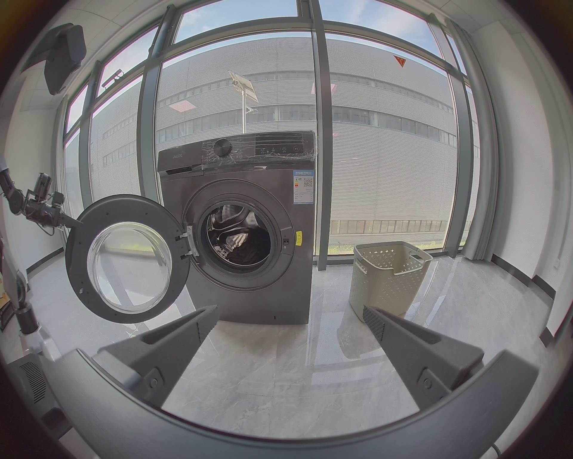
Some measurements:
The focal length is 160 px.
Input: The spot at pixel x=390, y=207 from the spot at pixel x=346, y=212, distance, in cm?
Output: Looks like 38.0 cm.
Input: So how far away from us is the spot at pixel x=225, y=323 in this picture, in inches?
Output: 27.4 in.
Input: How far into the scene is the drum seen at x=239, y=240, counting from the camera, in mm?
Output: The drum seen at x=239, y=240 sits about 613 mm away.
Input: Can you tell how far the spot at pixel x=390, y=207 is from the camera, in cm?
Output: Close to 109.4 cm.
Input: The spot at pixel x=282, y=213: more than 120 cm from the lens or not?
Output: No.
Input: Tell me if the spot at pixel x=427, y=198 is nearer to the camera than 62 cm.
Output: No.
